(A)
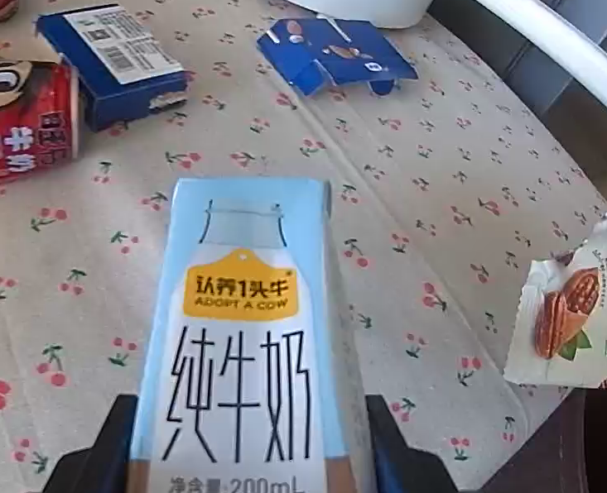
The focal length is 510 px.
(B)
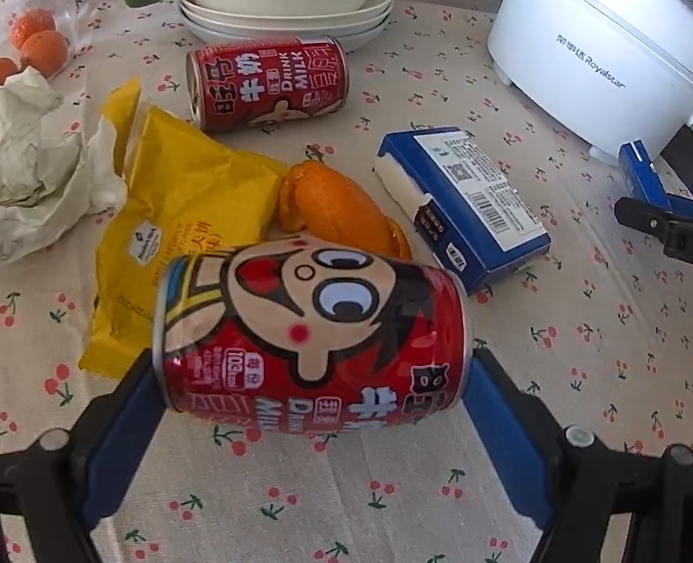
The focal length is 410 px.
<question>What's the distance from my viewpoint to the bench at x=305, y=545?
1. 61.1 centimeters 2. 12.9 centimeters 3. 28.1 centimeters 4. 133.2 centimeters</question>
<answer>2.</answer>
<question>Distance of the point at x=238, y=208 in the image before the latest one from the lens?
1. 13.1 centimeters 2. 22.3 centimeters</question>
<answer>1.</answer>
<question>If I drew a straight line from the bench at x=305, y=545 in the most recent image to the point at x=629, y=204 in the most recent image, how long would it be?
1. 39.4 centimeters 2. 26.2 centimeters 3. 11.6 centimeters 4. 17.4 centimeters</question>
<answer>2.</answer>
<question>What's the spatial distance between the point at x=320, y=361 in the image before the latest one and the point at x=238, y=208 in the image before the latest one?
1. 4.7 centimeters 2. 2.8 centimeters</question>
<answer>1.</answer>
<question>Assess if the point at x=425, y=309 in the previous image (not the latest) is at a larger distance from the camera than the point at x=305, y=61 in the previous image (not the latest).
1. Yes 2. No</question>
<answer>2.</answer>
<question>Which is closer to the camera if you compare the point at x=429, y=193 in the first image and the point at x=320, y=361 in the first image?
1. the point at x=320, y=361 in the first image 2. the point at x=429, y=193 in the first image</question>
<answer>1.</answer>
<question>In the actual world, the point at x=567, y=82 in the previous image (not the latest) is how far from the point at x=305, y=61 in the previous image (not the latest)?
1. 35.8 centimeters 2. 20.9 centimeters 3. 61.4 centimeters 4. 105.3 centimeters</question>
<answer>1.</answer>
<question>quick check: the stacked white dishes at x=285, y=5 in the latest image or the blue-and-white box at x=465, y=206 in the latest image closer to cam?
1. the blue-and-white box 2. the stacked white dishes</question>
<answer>1.</answer>
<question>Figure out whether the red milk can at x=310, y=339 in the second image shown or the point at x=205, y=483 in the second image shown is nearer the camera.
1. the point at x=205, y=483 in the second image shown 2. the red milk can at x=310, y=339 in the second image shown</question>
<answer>2.</answer>
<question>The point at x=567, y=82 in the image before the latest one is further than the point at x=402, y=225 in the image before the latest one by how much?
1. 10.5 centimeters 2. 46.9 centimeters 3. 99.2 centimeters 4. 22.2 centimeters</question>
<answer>4.</answer>
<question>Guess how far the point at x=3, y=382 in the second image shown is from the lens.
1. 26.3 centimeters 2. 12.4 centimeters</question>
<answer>2.</answer>
